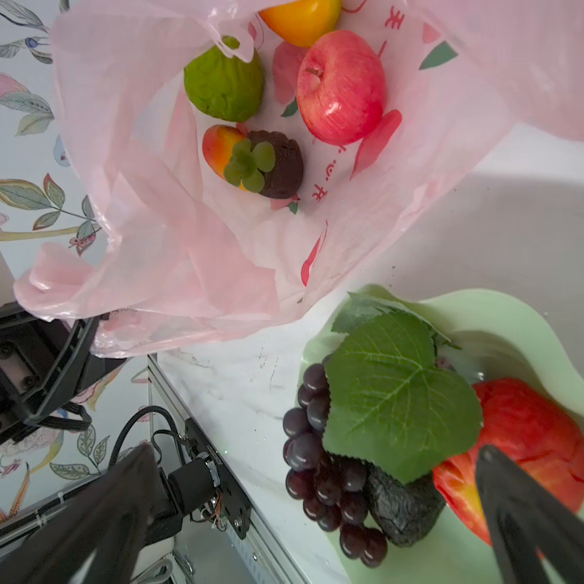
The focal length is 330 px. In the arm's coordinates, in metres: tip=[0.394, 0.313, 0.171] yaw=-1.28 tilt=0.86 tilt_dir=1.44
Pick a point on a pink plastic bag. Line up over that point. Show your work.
Pink plastic bag: at (219, 264)
Spot straight below the gripper: (449, 366)
Error right in the picture ≈ -0.119 m
Error up in the picture ≈ 0.042 m
Picture right, in the arm's axes = (cos(yaw), sin(yaw)) = (cos(-1.28), sin(-1.28)) = (0.287, -0.958)
Picture up, in the arm's axes = (-sin(yaw), cos(yaw)) = (0.958, 0.287)
Move = error right × picture right + error up × picture up = -0.119 × (0.287, -0.958) + 0.042 × (0.958, 0.287) = (0.006, 0.126) m
New position = tip + move = (0.394, 0.313) + (0.006, 0.126) = (0.400, 0.439) m
Length of the move = √(0.006² + 0.126²) = 0.126 m
Lined up already (within 0.02 m)? 0.126 ≥ 0.02, so no
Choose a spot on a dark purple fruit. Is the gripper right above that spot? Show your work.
Dark purple fruit: at (294, 418)
Spot straight below the gripper: (449, 366)
Error right in the picture ≈ -0.085 m
Error up in the picture ≈ -0.051 m
Picture right, in the arm's axes = (cos(yaw), sin(yaw)) = (cos(-1.28), sin(-1.28)) = (0.287, -0.958)
Picture up, in the arm's axes = (-sin(yaw), cos(yaw)) = (0.958, 0.287)
Move = error right × picture right + error up × picture up = -0.085 × (0.287, -0.958) + (-0.051) × (0.958, 0.287) = (-0.073, 0.067) m
New position = tip + move = (0.394, 0.313) + (-0.073, 0.067) = (0.321, 0.380) m
Length of the move = √((-0.073)² + 0.067²) = 0.099 m
Lined up (within 0.02 m)? 0.099 ≥ 0.02, so no
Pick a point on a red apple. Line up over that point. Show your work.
Red apple: at (342, 82)
Spot straight below the gripper: (449, 366)
Error right in the picture ≈ -0.075 m
Error up in the picture ≈ 0.144 m
Picture right, in the arm's axes = (cos(yaw), sin(yaw)) = (cos(-1.28), sin(-1.28)) = (0.287, -0.958)
Picture up, in the arm's axes = (-sin(yaw), cos(yaw)) = (0.958, 0.287)
Move = error right × picture right + error up × picture up = -0.075 × (0.287, -0.958) + 0.144 × (0.958, 0.287) = (0.116, 0.113) m
New position = tip + move = (0.394, 0.313) + (0.116, 0.113) = (0.510, 0.426) m
Length of the move = √(0.116² + 0.113²) = 0.162 m
Lined up already (within 0.02 m)? 0.162 ≥ 0.02, so no
